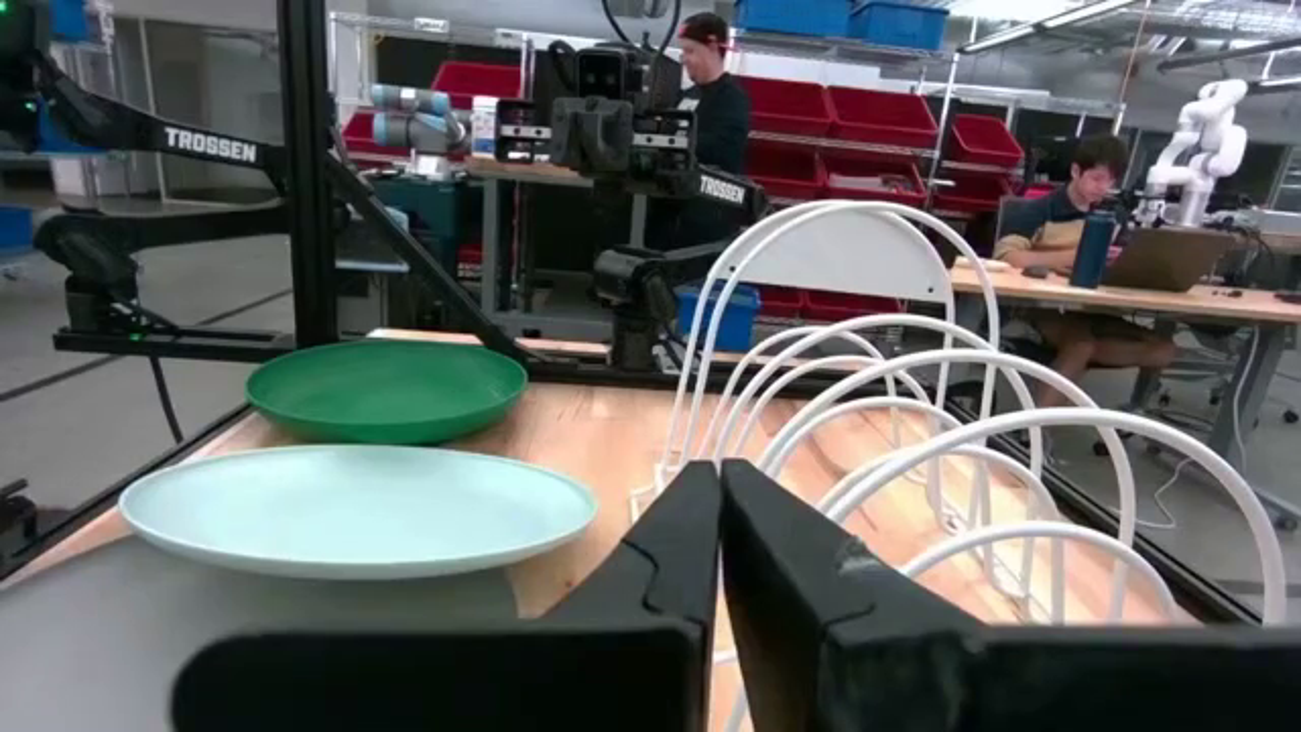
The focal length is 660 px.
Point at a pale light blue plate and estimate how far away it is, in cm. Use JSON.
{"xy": [318, 511], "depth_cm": 44.2}
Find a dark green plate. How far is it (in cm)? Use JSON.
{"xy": [395, 393], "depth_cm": 63.9}
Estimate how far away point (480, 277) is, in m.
2.693
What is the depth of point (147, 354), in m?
0.716
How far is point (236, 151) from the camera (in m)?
0.654
